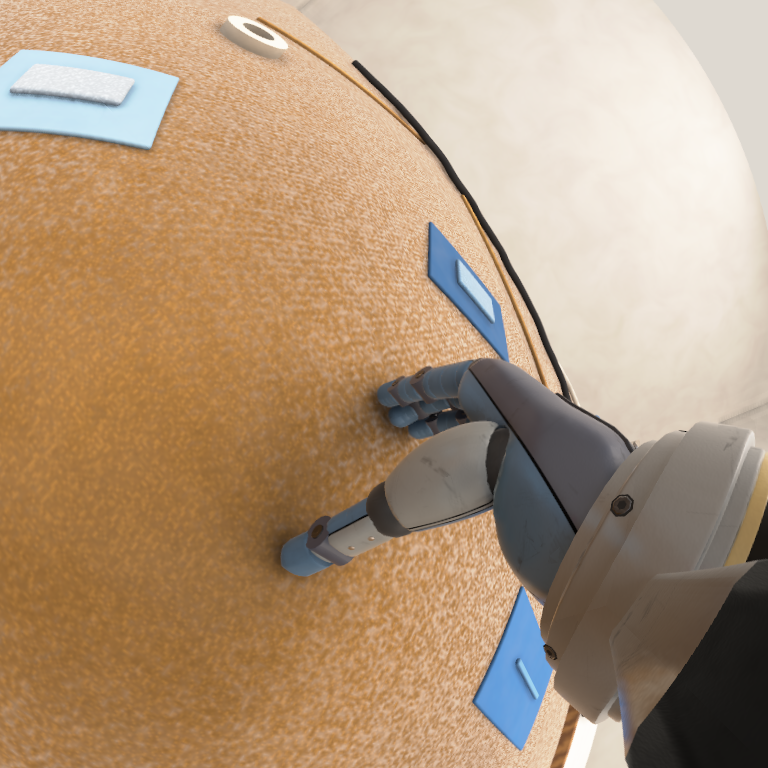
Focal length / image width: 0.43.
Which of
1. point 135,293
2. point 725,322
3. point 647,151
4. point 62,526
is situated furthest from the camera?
point 725,322

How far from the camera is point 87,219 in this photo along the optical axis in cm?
8.5

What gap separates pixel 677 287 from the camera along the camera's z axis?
5.817ft

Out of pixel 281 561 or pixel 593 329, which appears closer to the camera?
pixel 281 561

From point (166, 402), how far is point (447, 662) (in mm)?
222

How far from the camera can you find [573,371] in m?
2.60

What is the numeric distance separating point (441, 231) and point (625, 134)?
2.44 meters

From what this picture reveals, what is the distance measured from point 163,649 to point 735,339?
3.56 meters

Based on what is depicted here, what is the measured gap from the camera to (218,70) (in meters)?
0.16

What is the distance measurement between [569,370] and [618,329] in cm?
59.2

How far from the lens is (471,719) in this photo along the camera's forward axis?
152mm

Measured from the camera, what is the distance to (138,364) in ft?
0.32

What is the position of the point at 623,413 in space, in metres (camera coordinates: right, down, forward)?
(2.312, 0.285, 2.573)

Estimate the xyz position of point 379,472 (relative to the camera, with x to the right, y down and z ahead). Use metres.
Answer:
(-0.002, 0.048, 0.173)

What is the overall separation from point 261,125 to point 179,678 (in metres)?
0.33

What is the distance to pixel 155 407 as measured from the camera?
3.86 inches

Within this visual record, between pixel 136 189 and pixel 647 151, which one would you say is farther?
pixel 647 151

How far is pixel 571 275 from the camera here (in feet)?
7.11

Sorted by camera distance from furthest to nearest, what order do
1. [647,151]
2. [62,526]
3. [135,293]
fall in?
[647,151] → [135,293] → [62,526]

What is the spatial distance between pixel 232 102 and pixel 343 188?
0.402ft

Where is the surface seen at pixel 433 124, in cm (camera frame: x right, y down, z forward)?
(37.1, -194.5, 190.2)

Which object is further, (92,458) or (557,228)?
(557,228)

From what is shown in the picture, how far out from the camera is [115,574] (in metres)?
0.07
